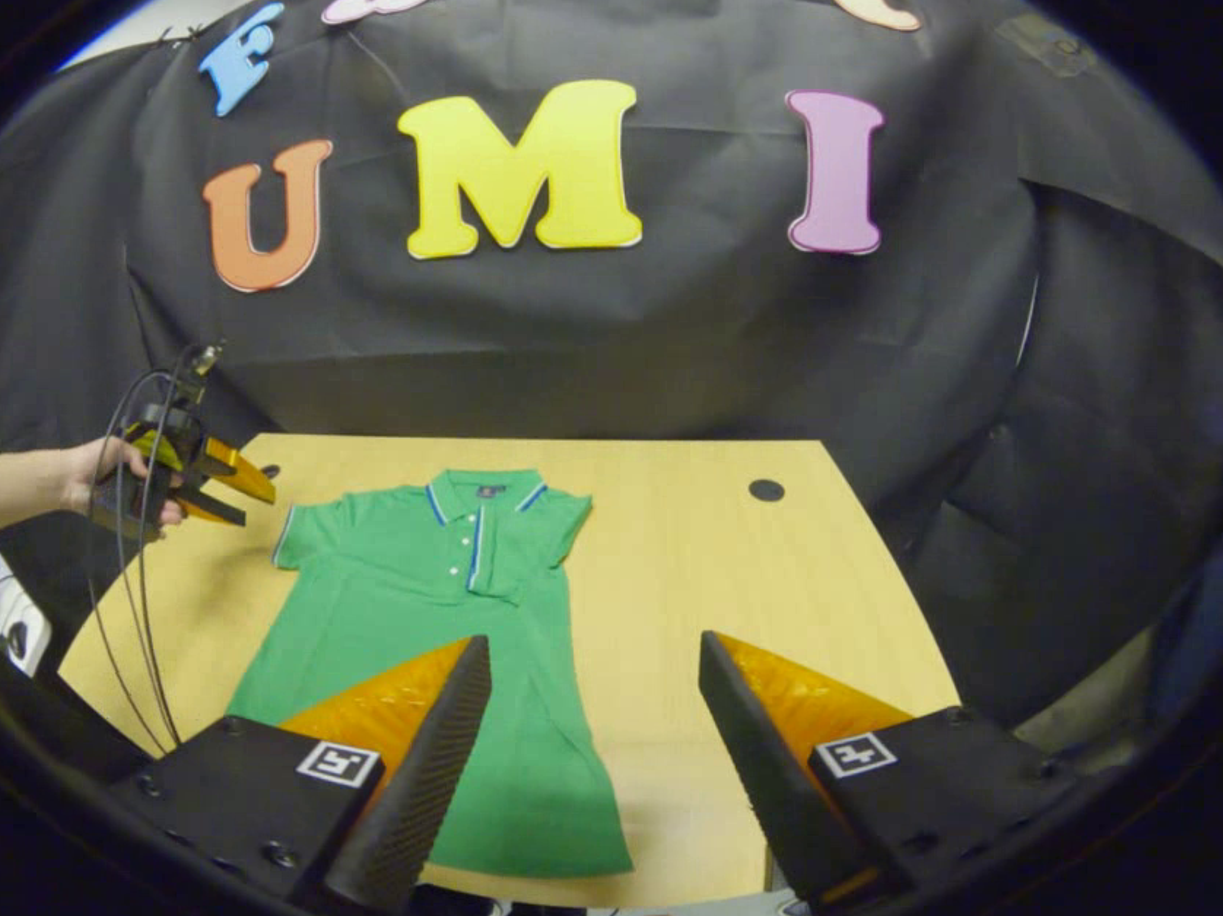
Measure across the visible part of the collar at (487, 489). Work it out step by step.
Real span: about 16.6 cm
Endpoints: (430, 499), (542, 481)
Span in pixels = sqrt((542 - 430)^2 + (499 - 481)^2) = 113 px
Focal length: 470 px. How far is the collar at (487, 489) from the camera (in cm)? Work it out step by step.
Distance = focal length * real span / span in pixels = 470 * 16.6 / 113 = 69.0 cm
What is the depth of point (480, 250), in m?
0.620
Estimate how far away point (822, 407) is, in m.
0.713
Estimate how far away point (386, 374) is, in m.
0.740
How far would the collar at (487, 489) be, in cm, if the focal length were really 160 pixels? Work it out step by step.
Distance = focal length * real span / span in pixels = 160 * 16.6 / 113 = 23.5 cm
